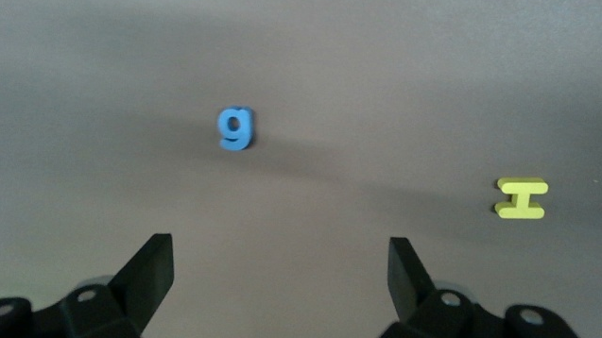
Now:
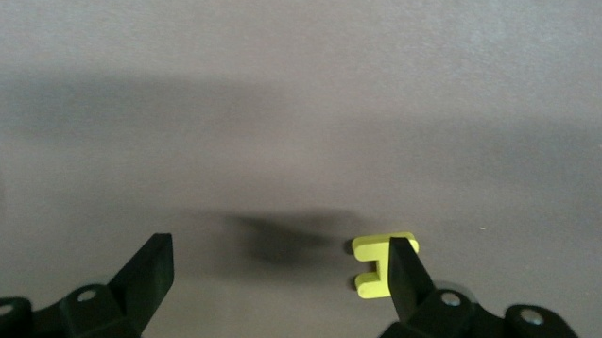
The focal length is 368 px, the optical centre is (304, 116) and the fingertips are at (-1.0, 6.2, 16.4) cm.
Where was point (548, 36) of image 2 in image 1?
out of view
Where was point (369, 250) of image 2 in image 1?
[513, 187]
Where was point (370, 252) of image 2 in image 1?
[514, 188]
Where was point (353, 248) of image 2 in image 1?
[500, 185]
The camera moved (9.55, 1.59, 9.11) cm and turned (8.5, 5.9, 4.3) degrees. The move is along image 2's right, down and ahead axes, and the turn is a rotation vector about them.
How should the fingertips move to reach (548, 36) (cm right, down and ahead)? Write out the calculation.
Same point in image 1: out of view, so can't triangulate
Estimated depth ≈ 17.0 cm
Right of the camera ≈ 11.4 cm
Down from the camera ≈ -3.8 cm
From the fingertips = (right, down, depth) − fingertips = (11.4, -3.8, 17.0) − (-1.0, 6.2, 16.4) = (12.4, -10.0, 0.6) cm
Would the fingertips close on that exact spot? no
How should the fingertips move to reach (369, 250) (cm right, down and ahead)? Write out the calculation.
Same point in image 1: (513, 187)
Lens distortion: small
With the camera's turn undone = (513, 187) rotated by (-8.5, -5.9, -4.3) degrees = (479, 226)
Shift in x = 479 − 369 = 110 px
Pixels from centre = 479 − 304 = 175 px
Depth = (focal length × move right − pixels from centre × move ahead) / shift = (368 × 9.55 − 175 × 9.11) / 110 = (3514.4 − 1594.25) / 110 = 1920.15 / 110 = 17.5 cm
Right of the camera = (x − centre x) × depth / focal length = (369 − 304) × 17.5 / 368 = 3.1 cm
Down from the camera = (y − centre y) × depth / focal length = (250 − 116) × 17.5 / 368 = 6.4 cm
From the fingertips = (right, down, depth) − fingertips = (3.1, 6.4, 17.5) − (-1.0, 6.2, 16.4) = (4.1, 0.2, 1.1) cm
Would the fingertips close on that exact spot? maybe
